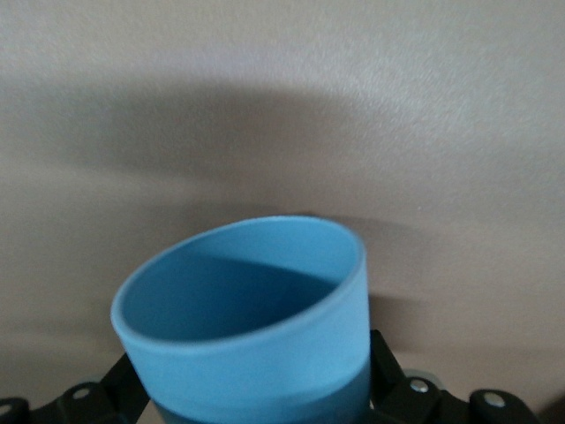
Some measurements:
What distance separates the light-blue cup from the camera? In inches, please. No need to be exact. 6 in
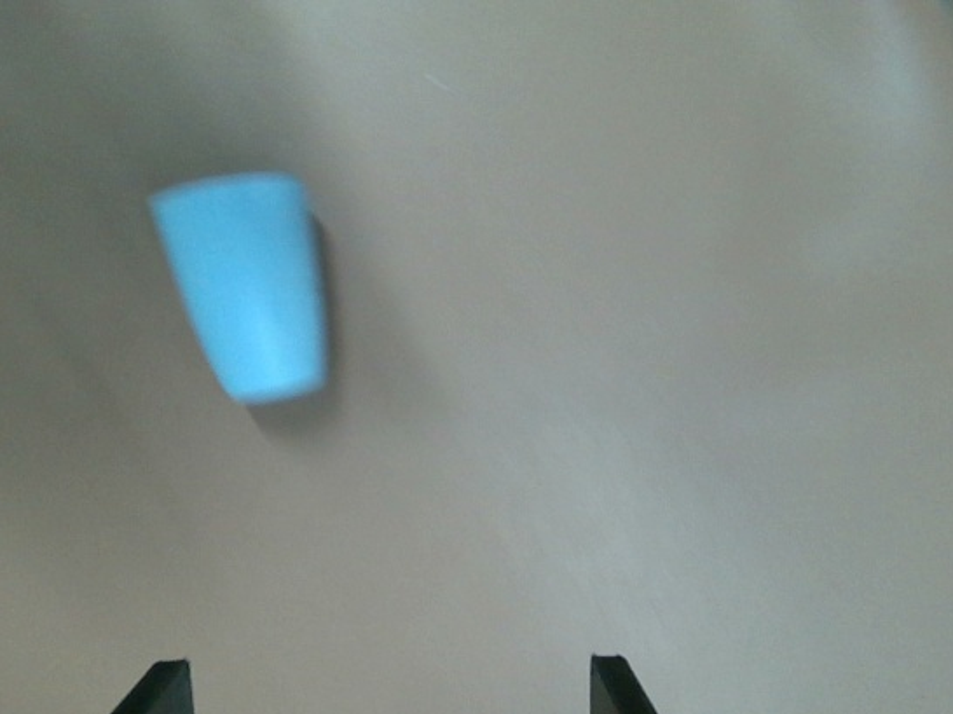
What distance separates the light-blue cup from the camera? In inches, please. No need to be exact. 13 in
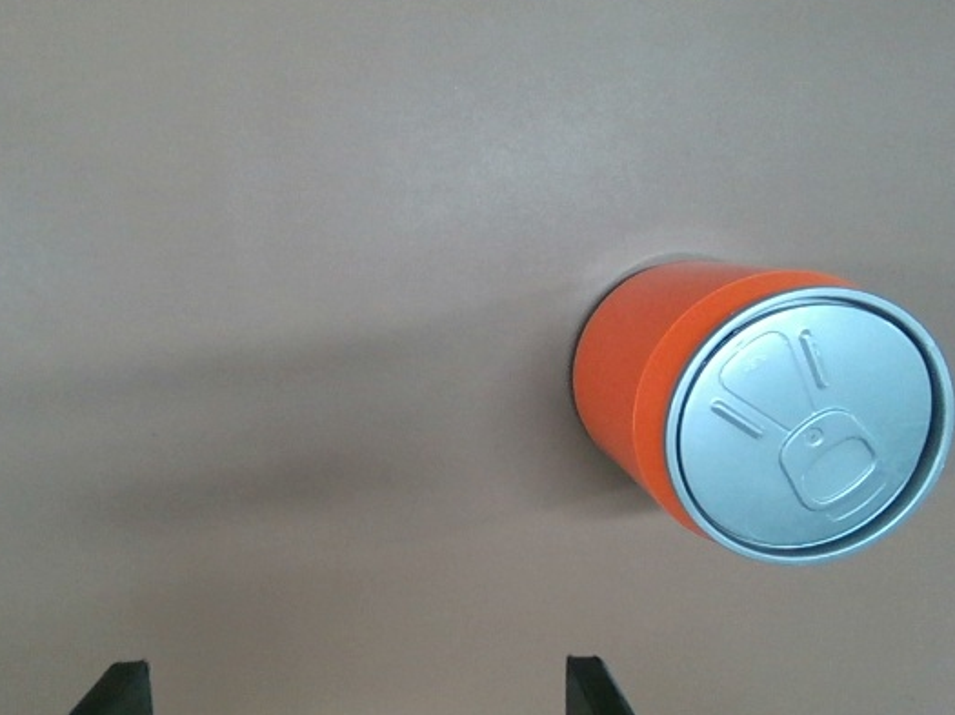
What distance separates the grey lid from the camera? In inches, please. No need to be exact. 16 in
